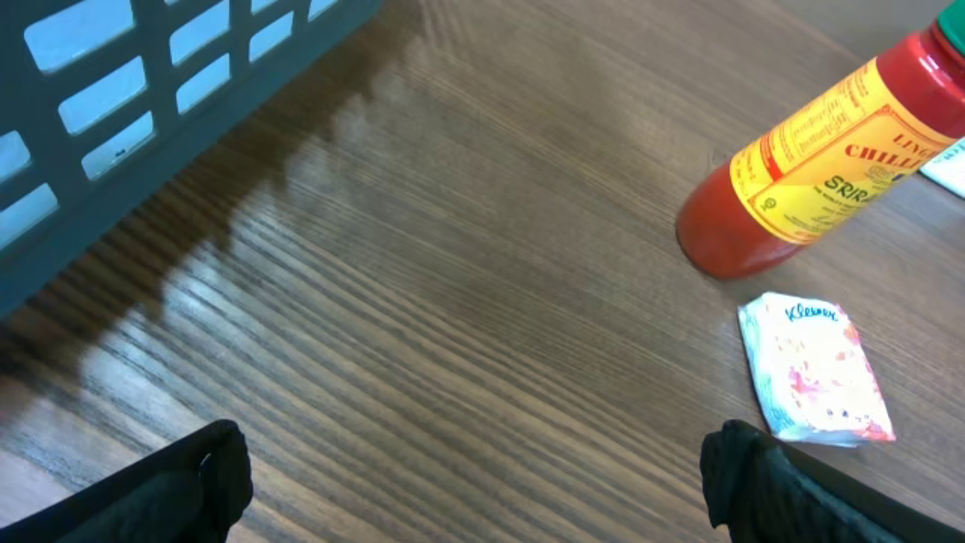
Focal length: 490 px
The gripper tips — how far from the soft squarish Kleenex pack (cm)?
21.9
